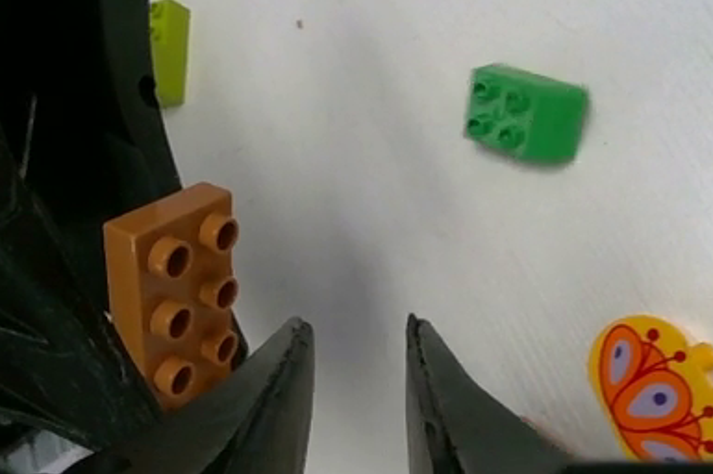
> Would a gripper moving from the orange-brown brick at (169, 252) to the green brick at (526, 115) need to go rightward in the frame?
Yes.
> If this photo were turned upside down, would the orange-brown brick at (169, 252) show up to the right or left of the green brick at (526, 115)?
Right.
